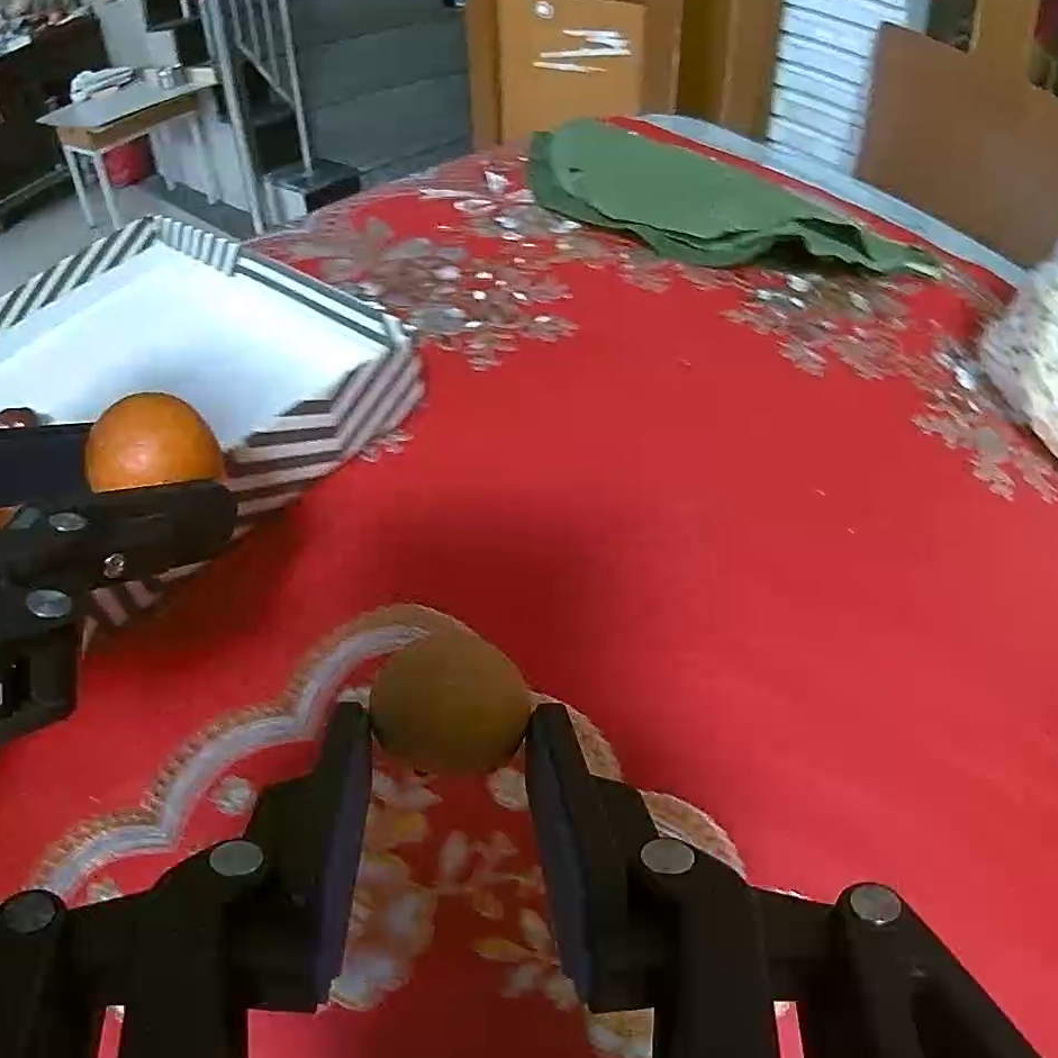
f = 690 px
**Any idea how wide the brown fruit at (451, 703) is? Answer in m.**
0.026 meters.

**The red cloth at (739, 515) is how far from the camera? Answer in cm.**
22.9 centimeters.

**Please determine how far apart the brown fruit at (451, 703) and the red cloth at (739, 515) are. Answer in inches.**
6.4 inches.

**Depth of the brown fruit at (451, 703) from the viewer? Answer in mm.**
111 millimeters.

